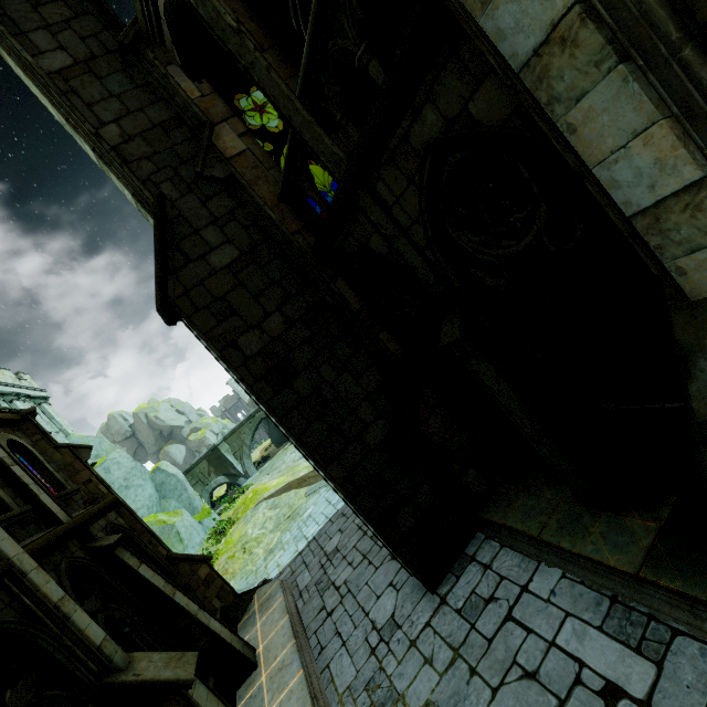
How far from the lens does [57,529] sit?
286 inches

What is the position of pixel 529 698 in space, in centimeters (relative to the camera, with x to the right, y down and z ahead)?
(224, 439, 450)

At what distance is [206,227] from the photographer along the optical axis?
6910mm

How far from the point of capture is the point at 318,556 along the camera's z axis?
38.2ft

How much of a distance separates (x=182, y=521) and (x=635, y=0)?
2499 cm

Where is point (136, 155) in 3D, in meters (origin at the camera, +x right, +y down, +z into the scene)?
(-4.14, -3.78, 6.74)

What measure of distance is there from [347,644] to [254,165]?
33.6ft

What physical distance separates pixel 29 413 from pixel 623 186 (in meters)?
14.1

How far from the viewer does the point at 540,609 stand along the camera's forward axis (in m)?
5.30

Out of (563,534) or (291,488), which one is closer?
(563,534)

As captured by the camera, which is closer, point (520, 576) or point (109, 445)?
point (520, 576)

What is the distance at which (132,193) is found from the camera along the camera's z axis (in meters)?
6.76

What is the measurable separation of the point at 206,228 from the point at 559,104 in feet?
20.4

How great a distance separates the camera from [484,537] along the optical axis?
724 centimetres

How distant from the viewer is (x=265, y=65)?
4.88m

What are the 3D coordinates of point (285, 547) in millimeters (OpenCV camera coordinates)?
(-2746, 7837, 14289)

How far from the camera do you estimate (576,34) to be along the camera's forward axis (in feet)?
7.18

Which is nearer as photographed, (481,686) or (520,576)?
(481,686)

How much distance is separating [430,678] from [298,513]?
11746 millimetres

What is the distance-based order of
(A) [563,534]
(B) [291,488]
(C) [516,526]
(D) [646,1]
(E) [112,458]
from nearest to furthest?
(D) [646,1] < (A) [563,534] < (C) [516,526] < (B) [291,488] < (E) [112,458]

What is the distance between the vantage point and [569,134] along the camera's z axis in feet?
8.35

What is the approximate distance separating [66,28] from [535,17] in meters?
9.01

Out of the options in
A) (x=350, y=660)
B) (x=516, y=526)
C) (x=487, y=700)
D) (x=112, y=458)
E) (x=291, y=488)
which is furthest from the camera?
(x=112, y=458)
